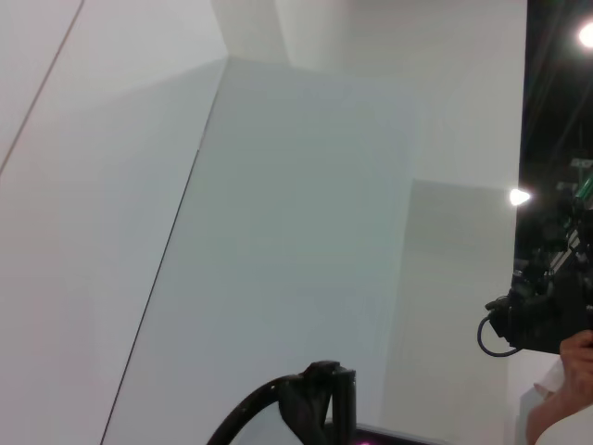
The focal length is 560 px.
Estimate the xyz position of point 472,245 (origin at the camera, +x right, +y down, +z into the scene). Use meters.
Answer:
(0.641, 0.071, 2.002)

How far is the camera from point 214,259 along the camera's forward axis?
939 mm

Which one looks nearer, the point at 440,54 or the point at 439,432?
the point at 439,432

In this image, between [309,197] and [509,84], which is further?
[509,84]

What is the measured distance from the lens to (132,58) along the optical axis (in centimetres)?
81.7

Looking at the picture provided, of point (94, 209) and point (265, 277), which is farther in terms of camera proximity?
point (265, 277)

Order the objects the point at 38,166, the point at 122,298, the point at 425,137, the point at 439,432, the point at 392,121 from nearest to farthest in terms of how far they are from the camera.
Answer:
the point at 38,166
the point at 122,298
the point at 392,121
the point at 439,432
the point at 425,137

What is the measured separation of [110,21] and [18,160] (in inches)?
10.23

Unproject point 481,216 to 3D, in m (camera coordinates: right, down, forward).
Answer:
(0.693, -0.031, 2.061)

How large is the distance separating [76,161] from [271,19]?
1.132m

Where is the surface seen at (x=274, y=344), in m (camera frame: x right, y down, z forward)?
(-0.024, 0.183, 0.864)

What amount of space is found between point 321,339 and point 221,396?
17.0cm

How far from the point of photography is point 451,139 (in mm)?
2256

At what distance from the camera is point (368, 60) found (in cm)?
250.1

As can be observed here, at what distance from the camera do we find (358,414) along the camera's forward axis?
2.639ft

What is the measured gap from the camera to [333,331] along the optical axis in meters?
0.869

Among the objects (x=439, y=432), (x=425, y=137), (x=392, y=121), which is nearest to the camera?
(x=392, y=121)

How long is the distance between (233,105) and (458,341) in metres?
1.131

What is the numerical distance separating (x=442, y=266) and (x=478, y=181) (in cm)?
40.3

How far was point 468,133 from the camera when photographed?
2268mm

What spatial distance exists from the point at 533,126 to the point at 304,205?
460.8 centimetres

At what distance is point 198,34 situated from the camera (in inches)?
40.52

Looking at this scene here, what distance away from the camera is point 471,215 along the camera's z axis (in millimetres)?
2066
